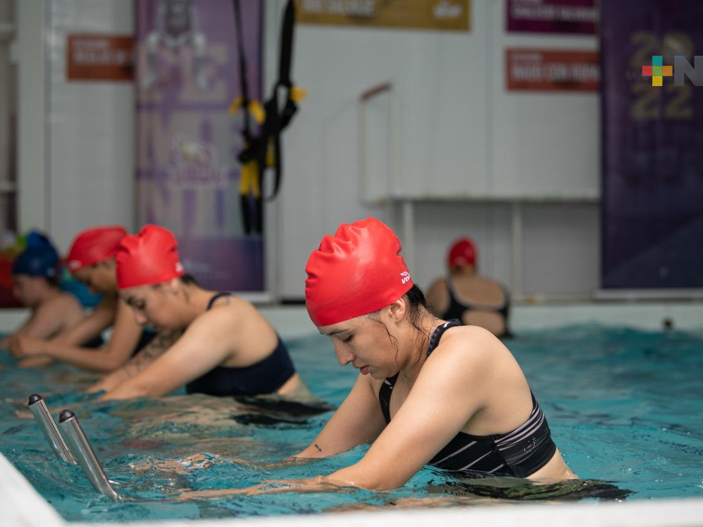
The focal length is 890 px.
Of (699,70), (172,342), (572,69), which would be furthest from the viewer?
(572,69)

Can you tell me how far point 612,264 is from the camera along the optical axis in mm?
8529

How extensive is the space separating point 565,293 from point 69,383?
6.30m

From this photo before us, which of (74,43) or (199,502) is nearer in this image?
(199,502)

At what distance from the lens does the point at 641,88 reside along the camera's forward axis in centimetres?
846

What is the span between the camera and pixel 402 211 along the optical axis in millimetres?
9400

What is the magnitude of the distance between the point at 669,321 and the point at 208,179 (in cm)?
445

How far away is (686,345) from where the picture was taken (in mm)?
6712

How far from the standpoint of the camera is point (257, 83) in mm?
8349

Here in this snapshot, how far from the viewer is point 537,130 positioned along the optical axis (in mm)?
9793

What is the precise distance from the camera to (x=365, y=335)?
2.20 metres

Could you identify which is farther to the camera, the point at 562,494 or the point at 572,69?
the point at 572,69

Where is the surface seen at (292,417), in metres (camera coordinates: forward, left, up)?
(3.88, 0.26, -0.68)

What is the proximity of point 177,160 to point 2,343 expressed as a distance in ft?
9.18

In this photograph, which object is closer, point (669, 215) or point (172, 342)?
point (172, 342)

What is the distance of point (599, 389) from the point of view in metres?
4.97

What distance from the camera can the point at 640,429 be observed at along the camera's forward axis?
386 centimetres

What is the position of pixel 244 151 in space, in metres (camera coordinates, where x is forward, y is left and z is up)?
(6.49, 0.78, 0.82)

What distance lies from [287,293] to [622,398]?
5.12 meters

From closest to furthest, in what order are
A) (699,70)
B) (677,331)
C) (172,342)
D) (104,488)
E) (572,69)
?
(104,488), (699,70), (172,342), (677,331), (572,69)

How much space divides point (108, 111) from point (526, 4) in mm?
4621

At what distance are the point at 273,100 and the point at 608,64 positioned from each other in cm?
397

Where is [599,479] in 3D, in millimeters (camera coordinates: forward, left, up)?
(2866, -807, -701)
